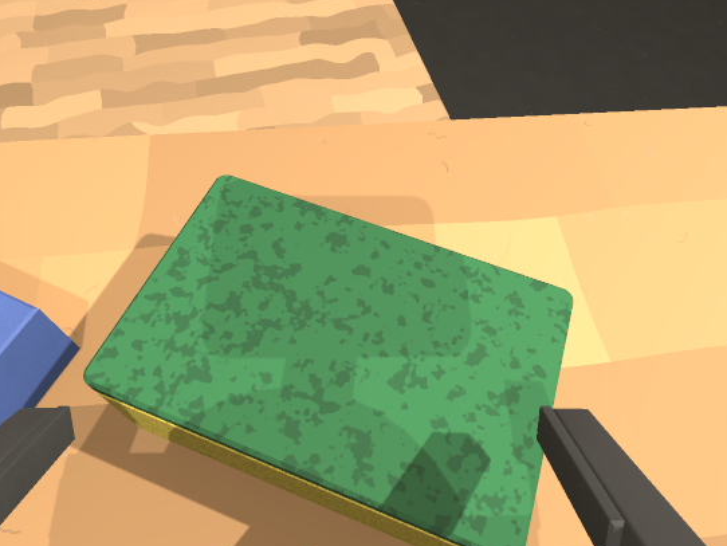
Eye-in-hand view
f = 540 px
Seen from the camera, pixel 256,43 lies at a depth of 24.2 centimetres.
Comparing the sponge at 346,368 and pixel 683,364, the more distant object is pixel 683,364.
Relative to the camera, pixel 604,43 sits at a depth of 159.8 centimetres.
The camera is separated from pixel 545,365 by 12.8 centimetres.
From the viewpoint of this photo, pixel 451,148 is 21.5 centimetres away.
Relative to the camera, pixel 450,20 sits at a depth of 161.7 centimetres.
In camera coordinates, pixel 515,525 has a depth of 11.0 centimetres.
